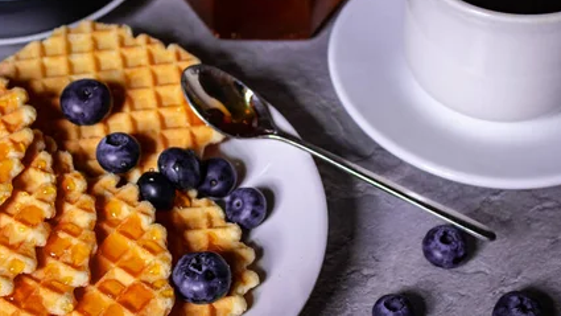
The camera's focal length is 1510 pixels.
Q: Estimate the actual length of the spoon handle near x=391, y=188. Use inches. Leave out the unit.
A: 3.6
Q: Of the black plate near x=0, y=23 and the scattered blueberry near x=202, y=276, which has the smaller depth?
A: scattered blueberry
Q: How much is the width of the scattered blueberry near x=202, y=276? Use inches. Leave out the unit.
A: 0.8
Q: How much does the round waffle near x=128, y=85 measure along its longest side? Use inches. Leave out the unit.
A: 3.5
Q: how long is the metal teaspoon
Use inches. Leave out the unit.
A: 5.3
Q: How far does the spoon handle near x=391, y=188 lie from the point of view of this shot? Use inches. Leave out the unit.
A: 22.0
